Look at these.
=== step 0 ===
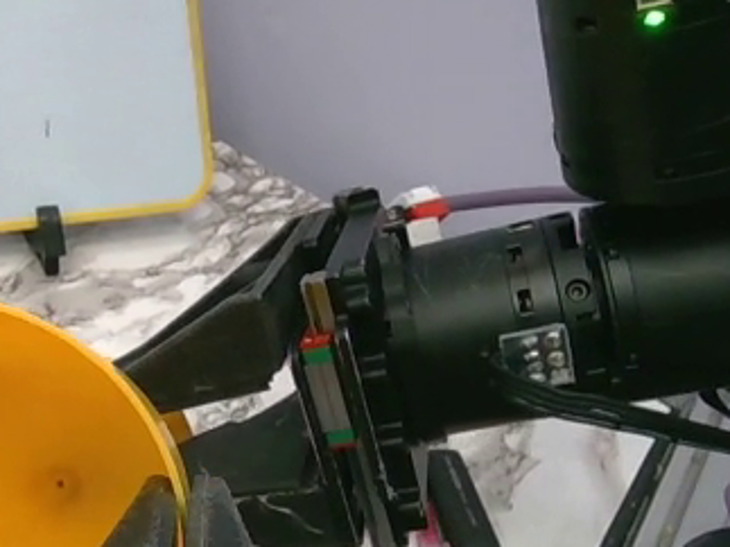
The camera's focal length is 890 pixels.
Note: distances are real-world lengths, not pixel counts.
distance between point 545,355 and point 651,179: 5.0 centimeters
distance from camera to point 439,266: 24.8 centimeters
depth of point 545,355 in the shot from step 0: 23.6 centimeters
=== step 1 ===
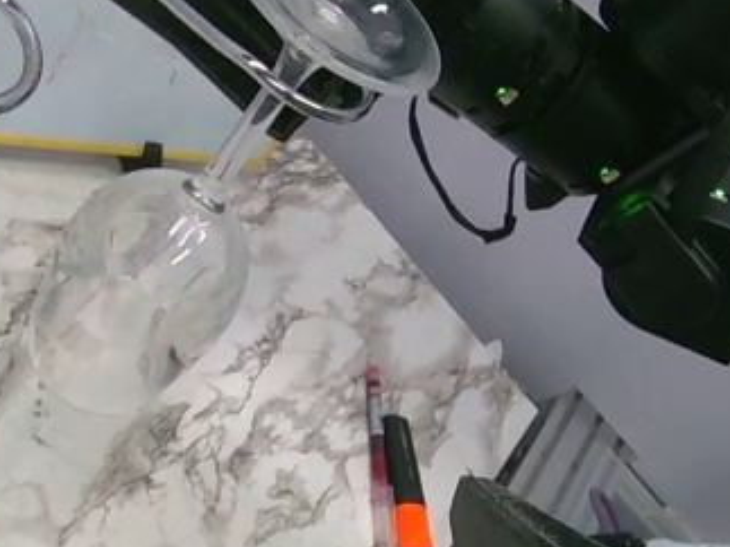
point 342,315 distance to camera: 70.9 centimeters
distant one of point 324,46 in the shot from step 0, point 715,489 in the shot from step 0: Point 324,46 in the shot from step 0
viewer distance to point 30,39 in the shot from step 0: 50.7 centimeters
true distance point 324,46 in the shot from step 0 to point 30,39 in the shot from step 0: 22.3 centimeters
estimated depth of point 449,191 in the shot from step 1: 80.6 centimeters
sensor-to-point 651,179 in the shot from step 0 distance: 21.6 centimeters
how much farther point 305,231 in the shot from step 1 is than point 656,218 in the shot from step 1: 38.0 centimeters
